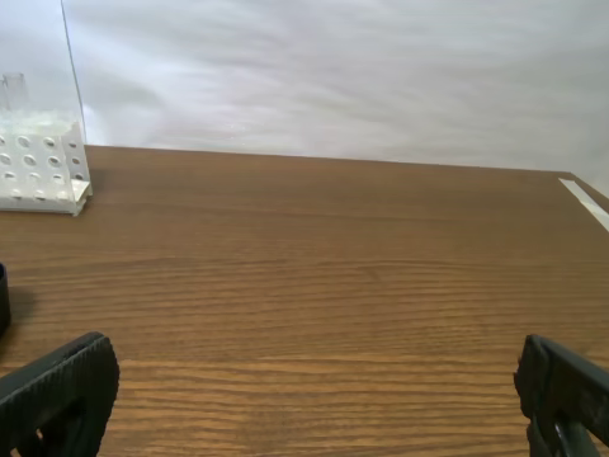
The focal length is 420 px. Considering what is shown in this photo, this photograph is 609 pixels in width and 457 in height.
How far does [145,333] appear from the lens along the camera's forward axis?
1.031ft

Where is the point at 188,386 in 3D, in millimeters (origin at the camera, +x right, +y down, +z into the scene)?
(-78, 106, 279)

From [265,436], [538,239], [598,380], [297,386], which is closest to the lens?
[598,380]

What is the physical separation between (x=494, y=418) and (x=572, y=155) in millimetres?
565

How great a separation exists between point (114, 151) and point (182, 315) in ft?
1.117

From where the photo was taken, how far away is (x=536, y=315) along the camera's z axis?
0.376 metres

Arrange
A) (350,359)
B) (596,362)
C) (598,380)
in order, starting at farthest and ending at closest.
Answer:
1. (596,362)
2. (350,359)
3. (598,380)

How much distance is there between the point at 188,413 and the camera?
0.862 ft

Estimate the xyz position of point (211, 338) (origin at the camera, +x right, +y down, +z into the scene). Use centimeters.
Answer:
(-7.0, 8.3, 31.6)

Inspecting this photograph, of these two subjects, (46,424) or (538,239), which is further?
(538,239)

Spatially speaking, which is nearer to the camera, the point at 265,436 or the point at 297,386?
the point at 265,436

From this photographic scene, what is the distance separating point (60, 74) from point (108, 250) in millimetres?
294

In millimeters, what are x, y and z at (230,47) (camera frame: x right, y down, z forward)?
(-96, -234, 542)

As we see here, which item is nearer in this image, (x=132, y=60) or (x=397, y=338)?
(x=397, y=338)

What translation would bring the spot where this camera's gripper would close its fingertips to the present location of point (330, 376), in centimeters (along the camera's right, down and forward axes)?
(1.6, 7.5, 19.8)

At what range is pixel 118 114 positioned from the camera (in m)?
0.575

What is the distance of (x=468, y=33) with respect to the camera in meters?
0.554

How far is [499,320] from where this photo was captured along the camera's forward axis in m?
0.365

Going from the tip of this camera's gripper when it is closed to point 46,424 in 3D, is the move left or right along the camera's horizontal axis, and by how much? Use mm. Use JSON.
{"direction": "left", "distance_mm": 50}

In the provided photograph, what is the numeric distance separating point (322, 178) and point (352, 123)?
0.103 metres

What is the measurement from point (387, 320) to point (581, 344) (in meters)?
0.170

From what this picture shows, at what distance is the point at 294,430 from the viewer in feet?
0.851

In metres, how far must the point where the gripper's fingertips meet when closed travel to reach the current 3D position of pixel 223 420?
0.192

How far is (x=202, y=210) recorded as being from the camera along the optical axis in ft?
1.550

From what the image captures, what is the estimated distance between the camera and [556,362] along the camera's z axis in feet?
0.269

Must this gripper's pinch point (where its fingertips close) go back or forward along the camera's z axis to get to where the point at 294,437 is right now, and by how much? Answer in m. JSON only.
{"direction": "forward", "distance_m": 0.156}

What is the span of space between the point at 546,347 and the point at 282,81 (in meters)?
0.538
